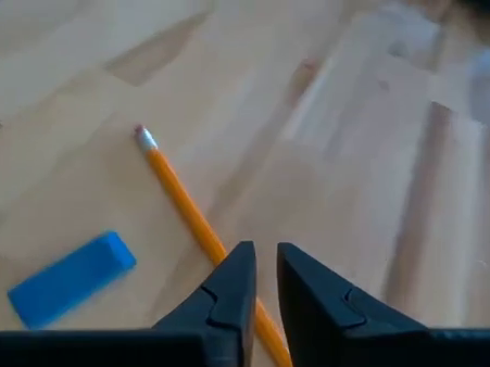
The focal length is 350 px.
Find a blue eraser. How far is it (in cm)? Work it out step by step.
Pixel: (42, 298)
Edge pixels: (60, 260), (84, 299)
Size in pixels = √((84 − 60)² + (299 − 260)²) = 46 px
Physical size ≈ 2.0 cm
Depth = focal length × physical size / size in pixels = 350 × 2.0 / 46 = 15.2 cm
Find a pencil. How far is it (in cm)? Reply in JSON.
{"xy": [267, 330], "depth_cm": 15.5}
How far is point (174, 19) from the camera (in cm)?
27.0
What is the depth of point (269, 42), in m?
0.28
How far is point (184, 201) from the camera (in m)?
0.18
